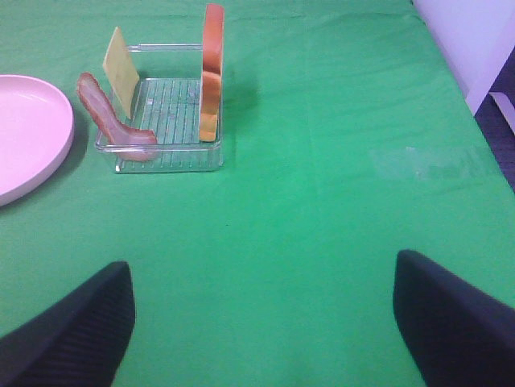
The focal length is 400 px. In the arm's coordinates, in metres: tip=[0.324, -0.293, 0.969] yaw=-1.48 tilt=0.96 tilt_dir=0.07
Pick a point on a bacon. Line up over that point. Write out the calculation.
Bacon: at (118, 133)
Spot straight below the gripper: below the picture
Offset right in the picture: about -0.141 m
Offset up in the picture: about 0.254 m
Picture right, in the arm's axes = (cos(yaw), sin(yaw)) = (cos(-1.48), sin(-1.48)) = (0.091, -0.996)
Picture up, in the arm's axes = (-sin(yaw), cos(yaw)) = (0.996, 0.091)
Move = offset right * picture right + offset up * picture up = -0.141 * (0.091, -0.996) + 0.254 * (0.996, 0.091) = (0.240, 0.164) m
Target = tip + move = (0.324, -0.293) + (0.240, 0.164) = (0.564, -0.129) m
Distance to move = sqrt(0.240^2 + 0.164^2) = 0.291 m
Lined up before the move (within 0.02 m)? 0.291 >= 0.02, so no
